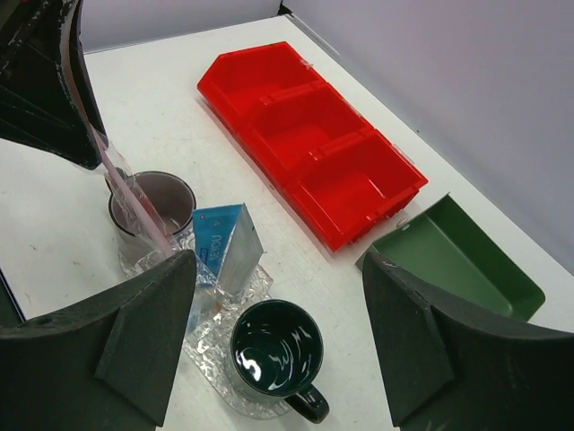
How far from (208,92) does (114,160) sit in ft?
1.116

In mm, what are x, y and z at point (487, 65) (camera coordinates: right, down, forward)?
(349, -255, 602)

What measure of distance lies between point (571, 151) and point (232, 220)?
1.862 ft

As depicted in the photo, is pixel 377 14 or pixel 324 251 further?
pixel 377 14

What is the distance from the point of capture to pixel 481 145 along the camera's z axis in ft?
2.205

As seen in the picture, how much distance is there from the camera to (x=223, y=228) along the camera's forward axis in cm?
33.8

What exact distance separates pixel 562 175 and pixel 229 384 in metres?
0.617

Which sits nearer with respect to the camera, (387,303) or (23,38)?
(387,303)

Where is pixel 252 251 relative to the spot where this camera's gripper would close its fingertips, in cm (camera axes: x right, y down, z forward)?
(-2.4, 1.2, 14.2)

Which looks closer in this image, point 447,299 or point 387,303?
point 447,299

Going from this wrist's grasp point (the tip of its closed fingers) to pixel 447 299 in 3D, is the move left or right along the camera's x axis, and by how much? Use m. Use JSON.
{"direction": "right", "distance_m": 0.045}

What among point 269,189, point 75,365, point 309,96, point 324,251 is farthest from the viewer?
point 309,96

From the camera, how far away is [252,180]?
21.39 inches

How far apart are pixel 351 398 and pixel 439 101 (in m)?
0.576

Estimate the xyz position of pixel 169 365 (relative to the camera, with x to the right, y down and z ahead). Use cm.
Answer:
(-3.7, 4.9, 11.4)

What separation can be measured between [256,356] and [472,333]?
0.365m

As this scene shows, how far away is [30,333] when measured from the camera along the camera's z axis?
0.197 ft

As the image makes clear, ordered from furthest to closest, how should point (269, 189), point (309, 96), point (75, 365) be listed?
point (309, 96) > point (269, 189) > point (75, 365)

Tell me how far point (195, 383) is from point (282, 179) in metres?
0.285

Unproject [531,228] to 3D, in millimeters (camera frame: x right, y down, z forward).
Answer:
(459, 27, 651)

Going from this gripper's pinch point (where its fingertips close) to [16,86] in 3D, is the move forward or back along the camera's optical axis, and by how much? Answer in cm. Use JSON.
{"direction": "forward", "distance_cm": 5.5}

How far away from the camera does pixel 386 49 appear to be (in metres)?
0.740

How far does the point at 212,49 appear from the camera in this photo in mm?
702

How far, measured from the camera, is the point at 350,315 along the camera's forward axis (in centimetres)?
46.0

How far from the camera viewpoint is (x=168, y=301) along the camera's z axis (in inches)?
4.41

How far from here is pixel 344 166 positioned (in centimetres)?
57.6

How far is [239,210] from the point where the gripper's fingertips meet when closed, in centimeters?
18.2
